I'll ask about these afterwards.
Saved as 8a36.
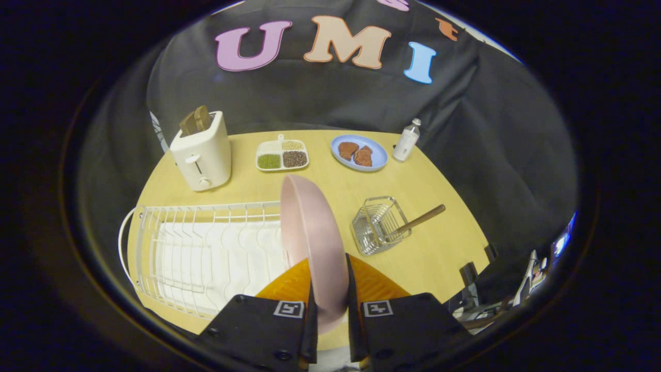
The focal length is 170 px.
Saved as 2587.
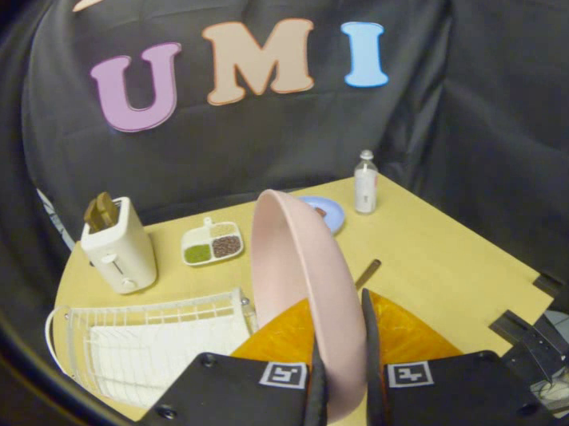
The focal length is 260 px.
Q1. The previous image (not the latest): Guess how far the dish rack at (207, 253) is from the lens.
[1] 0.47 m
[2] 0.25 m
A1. [2] 0.25 m

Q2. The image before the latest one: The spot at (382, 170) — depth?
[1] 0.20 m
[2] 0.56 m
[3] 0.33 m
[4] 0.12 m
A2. [2] 0.56 m

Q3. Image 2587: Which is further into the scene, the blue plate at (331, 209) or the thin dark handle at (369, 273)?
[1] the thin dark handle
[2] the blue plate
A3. [2] the blue plate

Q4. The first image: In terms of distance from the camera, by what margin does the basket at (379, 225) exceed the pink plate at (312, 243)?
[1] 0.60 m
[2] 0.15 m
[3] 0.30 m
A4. [3] 0.30 m

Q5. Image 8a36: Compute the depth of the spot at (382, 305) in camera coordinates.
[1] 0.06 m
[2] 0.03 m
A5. [1] 0.06 m

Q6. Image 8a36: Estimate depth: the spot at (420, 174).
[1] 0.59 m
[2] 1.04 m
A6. [1] 0.59 m

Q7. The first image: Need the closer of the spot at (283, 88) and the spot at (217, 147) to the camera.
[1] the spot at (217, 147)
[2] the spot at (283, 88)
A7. [1] the spot at (217, 147)

